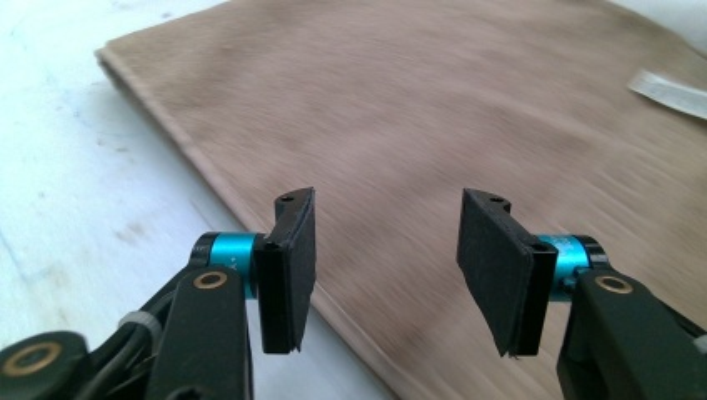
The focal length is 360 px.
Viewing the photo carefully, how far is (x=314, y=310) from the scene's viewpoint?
148 mm

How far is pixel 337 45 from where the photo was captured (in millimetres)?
266

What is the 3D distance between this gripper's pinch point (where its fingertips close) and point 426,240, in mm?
64

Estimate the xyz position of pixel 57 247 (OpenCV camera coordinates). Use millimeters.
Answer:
(-130, 21, 157)

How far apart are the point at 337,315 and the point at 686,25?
0.402 metres

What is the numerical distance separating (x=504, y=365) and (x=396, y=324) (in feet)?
0.146

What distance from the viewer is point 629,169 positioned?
0.209 m

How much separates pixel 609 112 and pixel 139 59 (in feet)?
1.030

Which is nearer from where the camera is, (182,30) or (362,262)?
(362,262)

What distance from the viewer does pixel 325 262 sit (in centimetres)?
16.1

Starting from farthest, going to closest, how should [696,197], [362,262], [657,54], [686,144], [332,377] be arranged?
[657,54]
[686,144]
[696,197]
[362,262]
[332,377]

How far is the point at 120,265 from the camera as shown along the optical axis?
0.154 meters

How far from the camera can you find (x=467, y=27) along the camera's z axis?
0.964 ft

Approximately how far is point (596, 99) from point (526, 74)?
0.049 m

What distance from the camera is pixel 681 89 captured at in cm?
25.6

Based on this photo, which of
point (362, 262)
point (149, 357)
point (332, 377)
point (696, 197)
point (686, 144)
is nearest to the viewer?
point (149, 357)

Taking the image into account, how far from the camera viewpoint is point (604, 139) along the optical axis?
0.224 metres

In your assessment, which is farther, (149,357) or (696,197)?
(696,197)

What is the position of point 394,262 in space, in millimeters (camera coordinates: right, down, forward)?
(18, 28, 164)

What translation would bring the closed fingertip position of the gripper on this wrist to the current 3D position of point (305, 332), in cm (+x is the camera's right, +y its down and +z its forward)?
(-2.8, 4.5, 2.9)

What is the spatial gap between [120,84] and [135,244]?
121 mm

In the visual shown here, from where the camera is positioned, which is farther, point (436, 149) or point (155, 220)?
point (436, 149)

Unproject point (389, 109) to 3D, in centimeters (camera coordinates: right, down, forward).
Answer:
(2.2, -5.7, 22.7)

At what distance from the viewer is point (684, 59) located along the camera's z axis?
11.14 inches

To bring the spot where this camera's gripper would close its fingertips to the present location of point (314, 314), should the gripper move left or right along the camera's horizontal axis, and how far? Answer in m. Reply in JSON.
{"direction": "left", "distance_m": 0.026}

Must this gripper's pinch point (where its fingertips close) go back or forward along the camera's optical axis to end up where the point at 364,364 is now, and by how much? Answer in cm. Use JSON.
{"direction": "forward", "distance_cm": 2.4}
